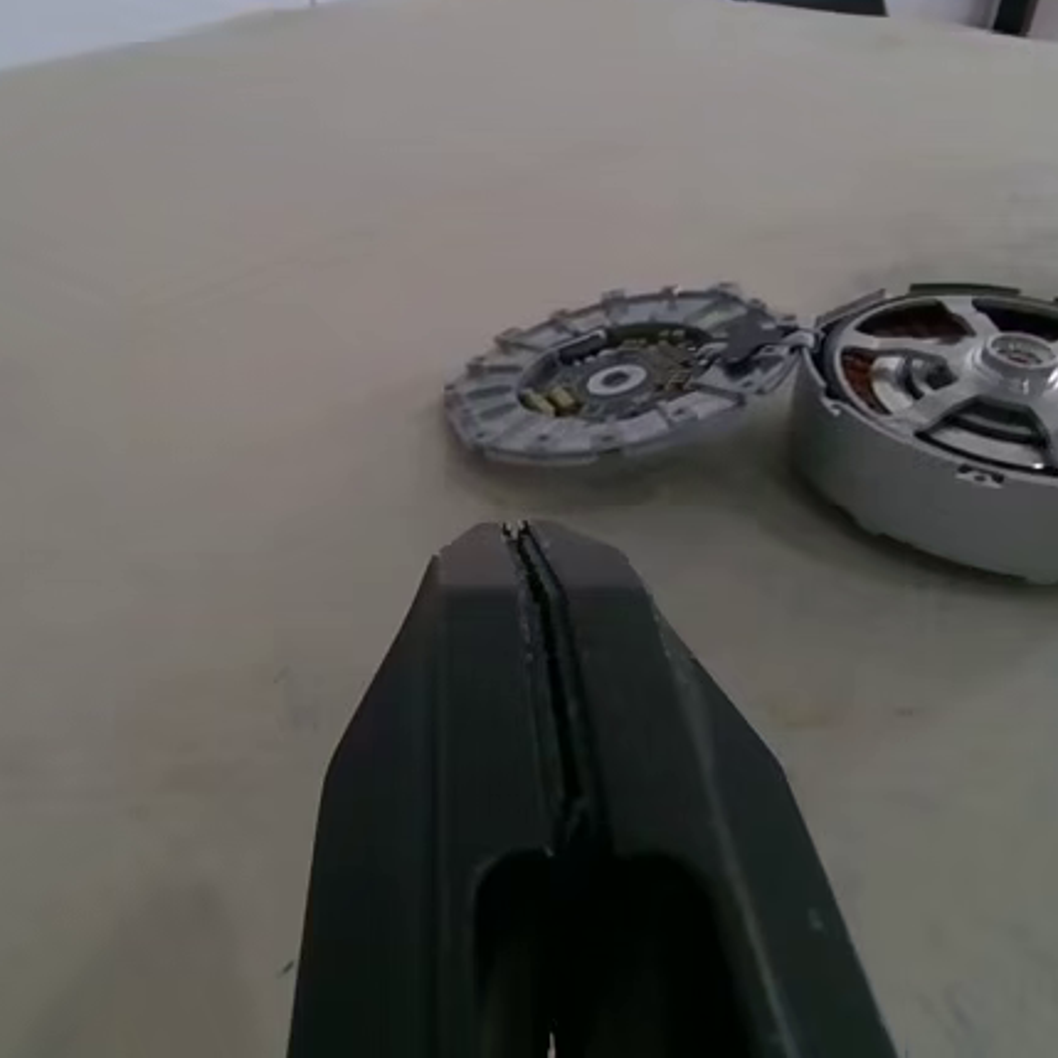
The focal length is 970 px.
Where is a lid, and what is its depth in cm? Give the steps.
Position in the image: (632, 373)
Opposite edges: (445, 402), (810, 344)
Apparent span = √((810 - 445)² + (402 - 344)²) = 370 px
Real span ≈ 9.0 cm
Distance = focal length × real span / apparent span = 970 × 9.0 / 370 = 23.6 cm
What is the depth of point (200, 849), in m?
0.156
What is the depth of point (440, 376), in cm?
27.3
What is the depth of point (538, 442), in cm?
22.5
